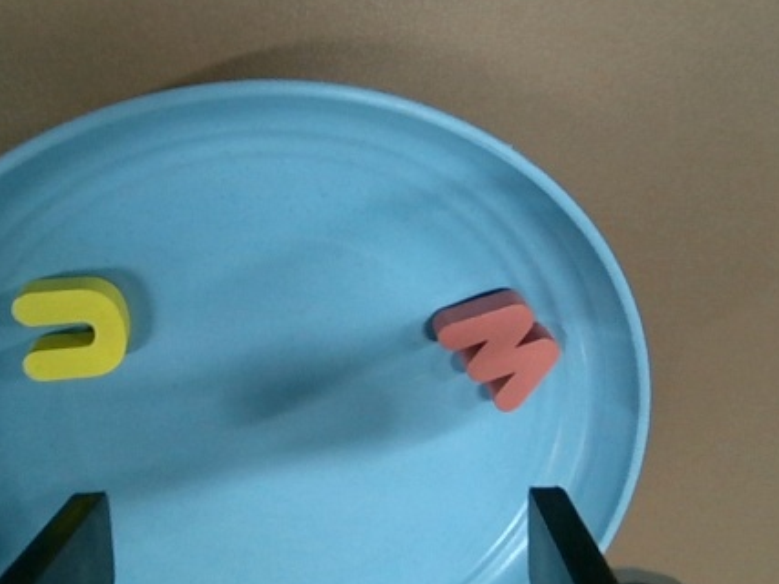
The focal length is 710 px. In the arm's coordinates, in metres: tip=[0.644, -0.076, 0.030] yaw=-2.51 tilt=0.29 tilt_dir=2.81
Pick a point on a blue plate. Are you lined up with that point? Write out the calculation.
Blue plate: at (236, 531)
Going straight down, the gripper lands at: (308, 420)
Error right in the image ≈ -0.022 m
Error up in the image ≈ -0.035 m
Image right, in the arm's axes = (cos(yaw), sin(yaw)) = (cos(-2.51), sin(-2.51)) = (-0.807, -0.590)
Image up, in the arm's axes = (-sin(yaw), cos(yaw)) = (0.590, -0.807)
Move = error right × image right + error up × image up = -0.022 × (-0.807, -0.590) + (-0.035) × (0.590, -0.807) = (-0.003, 0.041) m
Target = tip + move = (0.644, -0.076) + (-0.003, 0.041) = (0.641, -0.035) m
Distance to move = √((-0.003)² + 0.041²) = 0.041 m
Lined up (within 0.02 m)? 0.041 ≥ 0.02, so no
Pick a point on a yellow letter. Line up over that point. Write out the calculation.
Yellow letter: at (114, 327)
Going straight down, the gripper lands at: (308, 420)
Error right in the image ≈ -0.045 m
Error up in the image ≈ 0.037 m
Image right, in the arm's axes = (cos(yaw), sin(yaw)) = (cos(-2.51), sin(-2.51)) = (-0.807, -0.590)
Image up, in the arm's axes = (-sin(yaw), cos(yaw)) = (0.590, -0.807)
Move = error right × image right + error up × image up = -0.045 × (-0.807, -0.590) + 0.037 × (0.590, -0.807) = (0.058, -0.003) m
Target = tip + move = (0.644, -0.076) + (0.058, -0.003) = (0.702, -0.079) m
Distance to move = √(0.058² + (-0.003)²) = 0.058 m
Lined up to begin with (within 0.02 m)? 0.058 ≥ 0.02, so no
